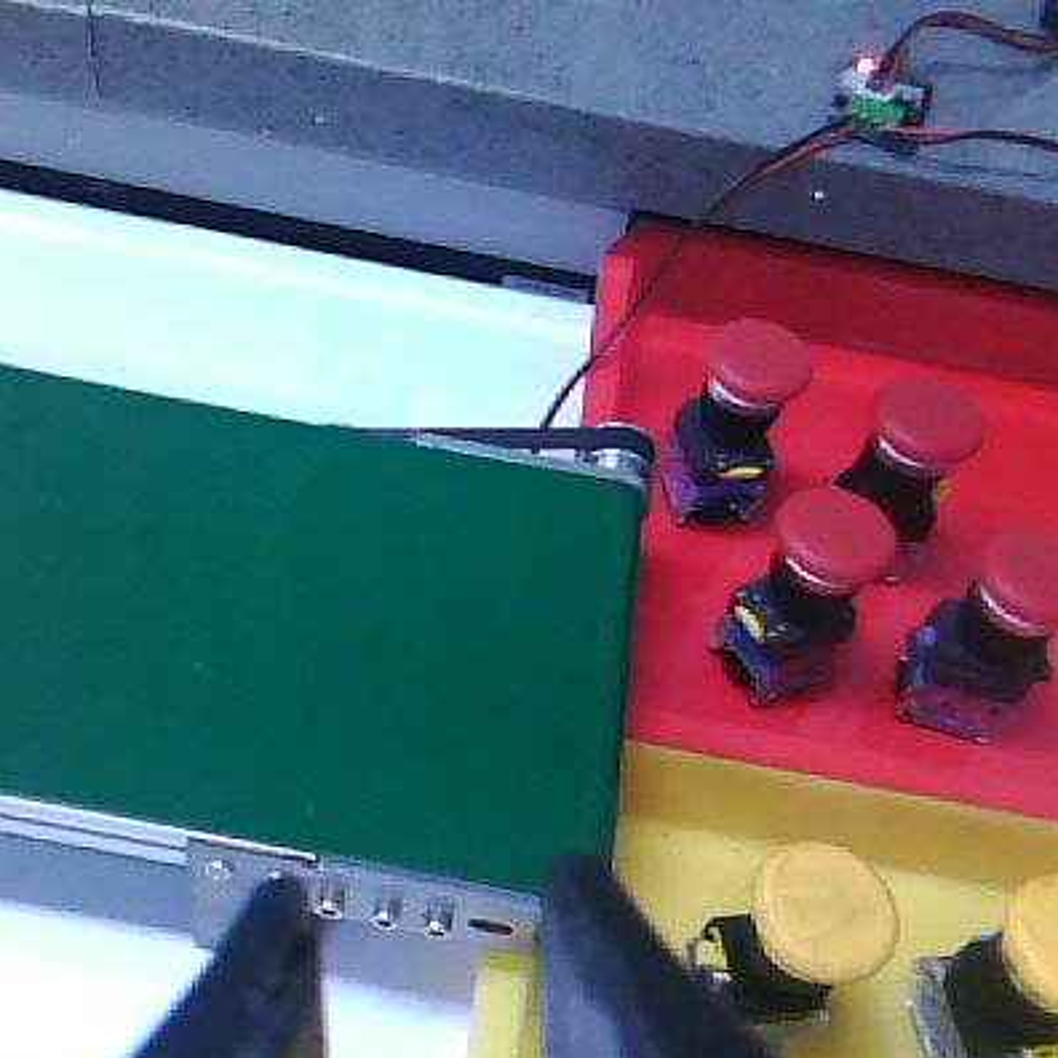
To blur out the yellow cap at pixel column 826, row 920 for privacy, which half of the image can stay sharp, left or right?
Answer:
left
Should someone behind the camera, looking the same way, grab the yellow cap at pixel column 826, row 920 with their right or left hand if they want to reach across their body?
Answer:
left
